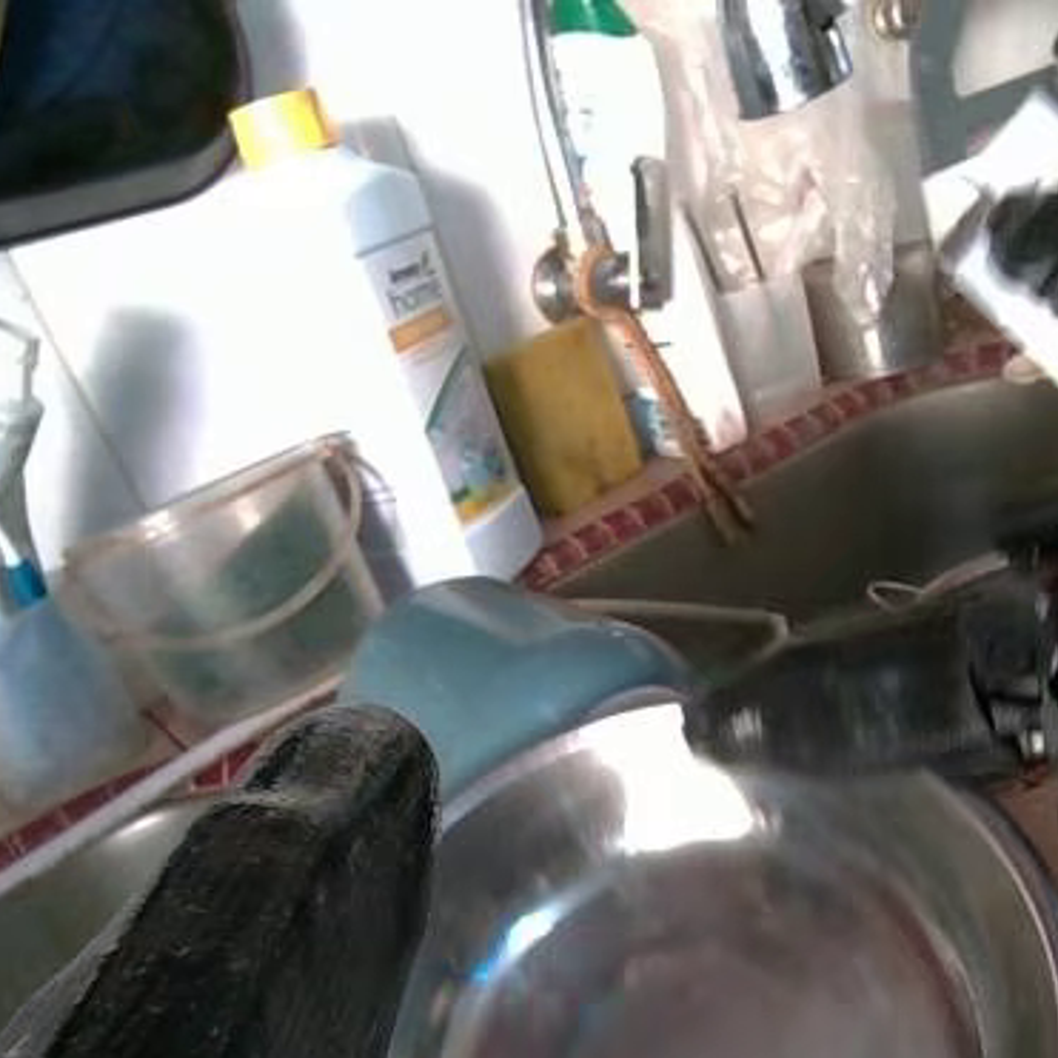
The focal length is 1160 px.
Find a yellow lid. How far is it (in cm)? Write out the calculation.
Position in the image: (280, 126)
Edge pixels: (238, 140), (323, 115)
Apparent size = sqrt((323 - 238)**2 + (140 - 115)**2) = 89 px
Physical size ~ 3.7 cm
Distance = focal length * physical size / apparent size = 1160 * 3.7 / 89 = 48.2 cm
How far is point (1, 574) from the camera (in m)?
0.448
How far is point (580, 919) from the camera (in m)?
0.236
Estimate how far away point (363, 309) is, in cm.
48.1
